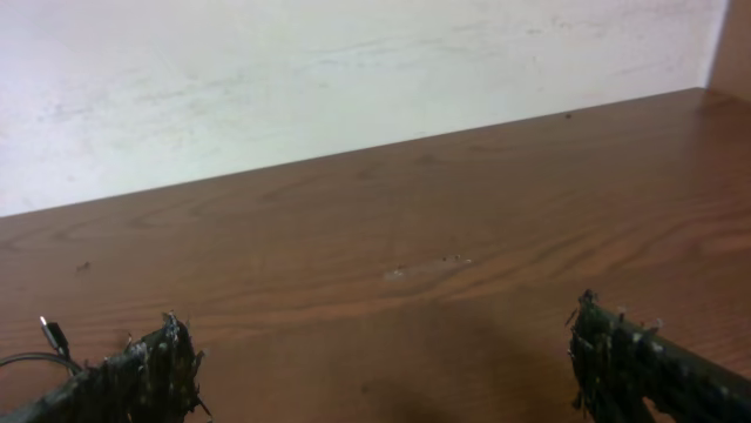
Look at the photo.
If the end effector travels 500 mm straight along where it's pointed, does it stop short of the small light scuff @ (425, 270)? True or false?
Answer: false
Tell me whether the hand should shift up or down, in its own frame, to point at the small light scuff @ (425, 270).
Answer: down
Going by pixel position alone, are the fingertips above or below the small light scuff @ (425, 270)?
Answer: below
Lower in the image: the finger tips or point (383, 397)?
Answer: point (383, 397)
